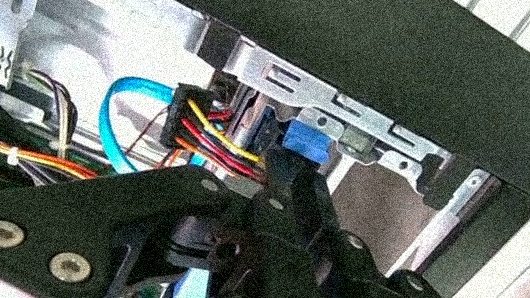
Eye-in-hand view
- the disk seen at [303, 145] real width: 1 centimeter.
